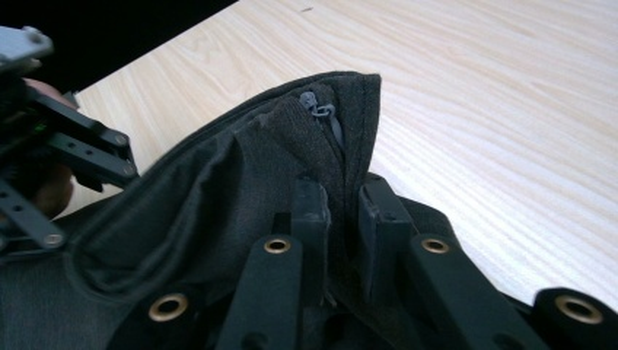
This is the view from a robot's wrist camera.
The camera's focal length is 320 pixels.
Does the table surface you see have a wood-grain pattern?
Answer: Yes, it does.
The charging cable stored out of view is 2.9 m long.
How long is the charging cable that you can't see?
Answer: The charging cable is 2.9 m long.
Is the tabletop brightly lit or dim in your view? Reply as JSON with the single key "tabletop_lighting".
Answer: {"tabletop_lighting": "bright"}
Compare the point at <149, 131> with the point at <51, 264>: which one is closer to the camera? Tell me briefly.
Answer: It looks like the point at <51, 264> is nearer.
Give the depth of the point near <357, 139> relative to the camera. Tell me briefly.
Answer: Its depth is about 105 mm.
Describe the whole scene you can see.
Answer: A dark fabric item with a grey zipper pull lies on a pale wood-grain table, with part of it held up between the black jaws of a gripper. Another black mechanical gripper is partly visible at the left edge. The area beyond the table in the upper left is black.
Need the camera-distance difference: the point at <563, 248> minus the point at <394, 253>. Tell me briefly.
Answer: by 117 mm
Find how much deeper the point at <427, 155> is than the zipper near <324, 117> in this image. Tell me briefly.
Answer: The point at <427, 155> sits 146 mm further back.
